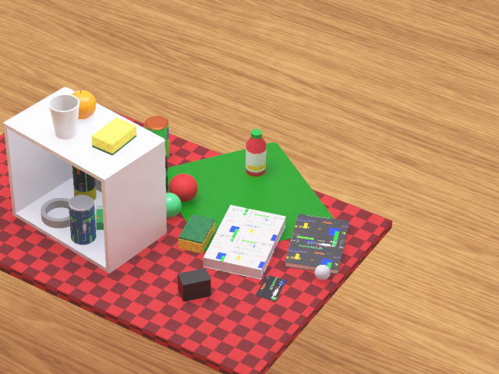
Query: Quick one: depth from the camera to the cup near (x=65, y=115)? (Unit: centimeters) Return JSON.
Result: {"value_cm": 365}
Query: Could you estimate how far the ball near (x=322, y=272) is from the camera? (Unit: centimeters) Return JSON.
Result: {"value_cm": 373}
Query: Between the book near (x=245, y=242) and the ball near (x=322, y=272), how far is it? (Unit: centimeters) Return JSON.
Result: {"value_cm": 23}
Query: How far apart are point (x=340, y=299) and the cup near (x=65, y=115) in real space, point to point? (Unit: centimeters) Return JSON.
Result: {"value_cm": 143}
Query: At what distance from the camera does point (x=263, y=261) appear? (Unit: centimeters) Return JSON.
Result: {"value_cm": 376}
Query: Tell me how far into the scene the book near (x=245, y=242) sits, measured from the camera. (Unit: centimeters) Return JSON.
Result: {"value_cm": 382}
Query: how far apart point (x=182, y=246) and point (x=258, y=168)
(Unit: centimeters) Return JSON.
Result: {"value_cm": 38}
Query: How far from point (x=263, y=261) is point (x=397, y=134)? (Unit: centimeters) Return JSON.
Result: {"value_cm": 182}
